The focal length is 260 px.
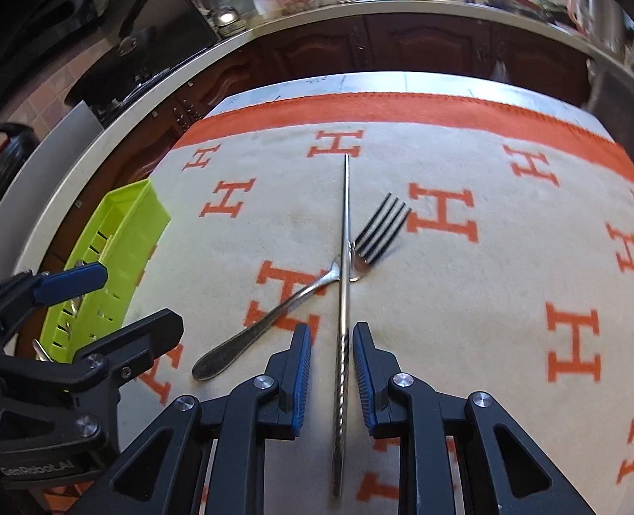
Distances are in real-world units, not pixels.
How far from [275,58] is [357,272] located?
0.878m

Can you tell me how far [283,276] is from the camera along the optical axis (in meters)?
0.158

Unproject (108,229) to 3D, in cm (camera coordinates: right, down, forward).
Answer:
(-25.9, -3.8, 24.5)

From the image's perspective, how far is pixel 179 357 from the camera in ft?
0.485

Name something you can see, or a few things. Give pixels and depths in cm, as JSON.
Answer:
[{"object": "ridged steel chopstick", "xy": [344, 299], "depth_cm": 13.8}]

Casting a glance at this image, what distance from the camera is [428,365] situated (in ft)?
0.359

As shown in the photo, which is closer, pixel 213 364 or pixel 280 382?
pixel 280 382

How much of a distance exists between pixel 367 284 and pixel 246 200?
12.6 centimetres

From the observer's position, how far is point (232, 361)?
13.7 cm

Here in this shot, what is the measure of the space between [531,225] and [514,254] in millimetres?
31

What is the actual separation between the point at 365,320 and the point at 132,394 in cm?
18.2

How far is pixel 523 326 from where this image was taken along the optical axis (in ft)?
0.334

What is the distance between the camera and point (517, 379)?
90mm

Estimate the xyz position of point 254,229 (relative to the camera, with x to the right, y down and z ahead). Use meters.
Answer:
(-0.046, -0.021, 0.188)

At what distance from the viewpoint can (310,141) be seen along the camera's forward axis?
23.1 centimetres

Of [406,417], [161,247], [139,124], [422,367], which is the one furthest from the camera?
[139,124]

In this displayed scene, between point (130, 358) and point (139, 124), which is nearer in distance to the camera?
point (130, 358)

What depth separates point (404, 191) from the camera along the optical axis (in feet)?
0.554
